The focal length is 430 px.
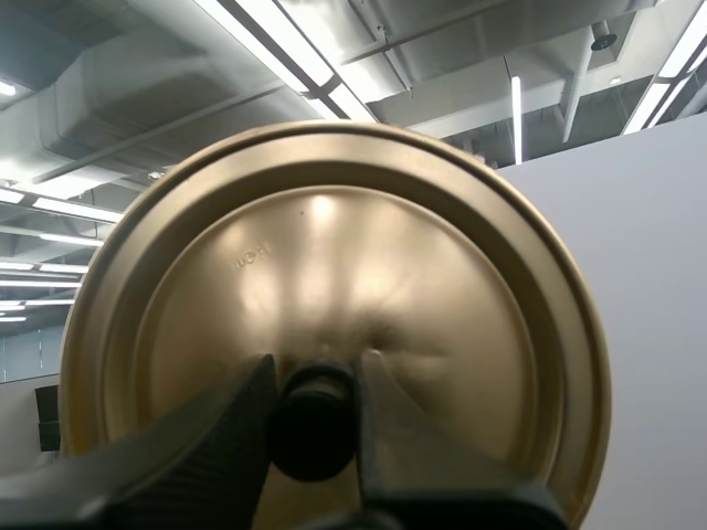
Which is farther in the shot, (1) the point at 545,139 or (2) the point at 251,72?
(1) the point at 545,139

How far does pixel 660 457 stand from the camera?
41.1cm

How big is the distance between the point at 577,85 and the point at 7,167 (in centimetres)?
418.6

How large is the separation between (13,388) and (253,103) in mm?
2125

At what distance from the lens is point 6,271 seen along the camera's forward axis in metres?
4.318

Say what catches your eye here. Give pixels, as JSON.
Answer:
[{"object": "lid", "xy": [330, 242]}]

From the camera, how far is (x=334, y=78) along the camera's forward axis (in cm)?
221.1

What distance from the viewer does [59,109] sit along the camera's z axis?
104.46 inches

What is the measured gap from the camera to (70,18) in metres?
2.327

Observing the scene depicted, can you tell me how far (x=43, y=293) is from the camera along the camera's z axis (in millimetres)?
4851

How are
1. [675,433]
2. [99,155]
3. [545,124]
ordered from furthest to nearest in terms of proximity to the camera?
[545,124] > [99,155] > [675,433]

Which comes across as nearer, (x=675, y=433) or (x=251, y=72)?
(x=675, y=433)

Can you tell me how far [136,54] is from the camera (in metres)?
2.404

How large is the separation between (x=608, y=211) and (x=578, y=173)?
54mm

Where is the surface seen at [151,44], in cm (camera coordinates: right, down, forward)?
(-116.5, -122.2, 236.6)

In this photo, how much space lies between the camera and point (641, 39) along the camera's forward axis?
2.859 metres

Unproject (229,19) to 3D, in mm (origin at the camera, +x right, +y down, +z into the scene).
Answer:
(-510, -947, 1644)

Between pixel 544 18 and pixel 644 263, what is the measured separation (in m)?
2.455
